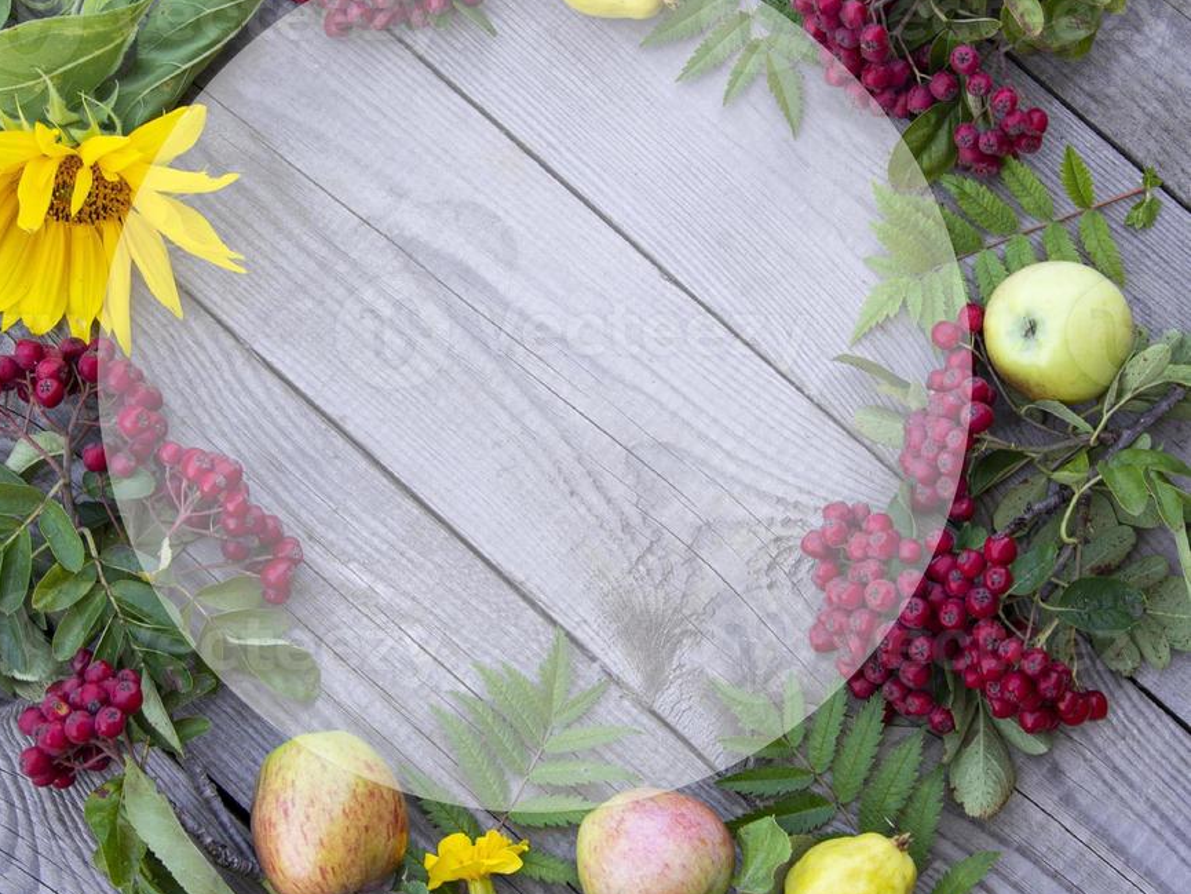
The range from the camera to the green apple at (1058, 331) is 80.9 centimeters.
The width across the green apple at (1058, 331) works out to 5.8 centimeters.
